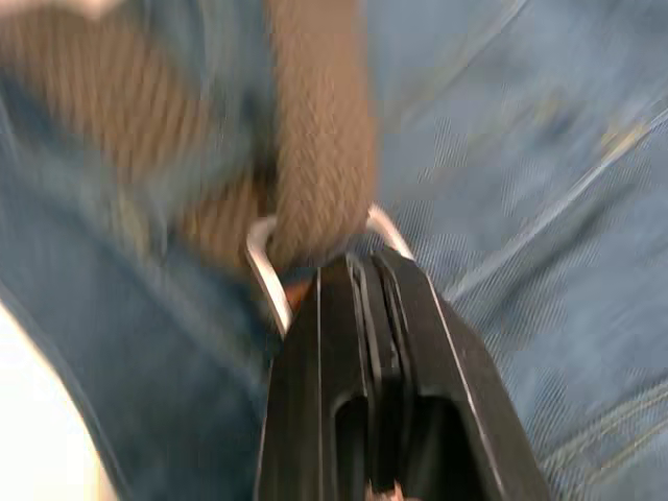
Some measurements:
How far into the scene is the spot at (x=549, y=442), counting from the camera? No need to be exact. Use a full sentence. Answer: Looking through the camera, the spot at (x=549, y=442) is about 4 in away.
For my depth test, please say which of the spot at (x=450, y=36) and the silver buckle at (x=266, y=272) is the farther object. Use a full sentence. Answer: Between the spot at (x=450, y=36) and the silver buckle at (x=266, y=272), the one lying at greater depth is the spot at (x=450, y=36).
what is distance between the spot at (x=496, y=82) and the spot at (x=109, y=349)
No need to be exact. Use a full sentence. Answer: Measured in 3D, the distance from the spot at (x=496, y=82) to the spot at (x=109, y=349) is 7 in.
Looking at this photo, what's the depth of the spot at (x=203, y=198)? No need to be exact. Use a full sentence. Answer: From where the picture was taken, the spot at (x=203, y=198) is about 4 in away.
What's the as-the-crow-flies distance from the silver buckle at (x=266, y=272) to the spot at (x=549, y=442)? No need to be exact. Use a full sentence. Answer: The silver buckle at (x=266, y=272) and the spot at (x=549, y=442) sit about 4 in from each other.
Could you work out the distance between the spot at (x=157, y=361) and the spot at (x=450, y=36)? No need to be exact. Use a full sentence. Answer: As the crow flies, the spot at (x=157, y=361) to the spot at (x=450, y=36) is 7 in.
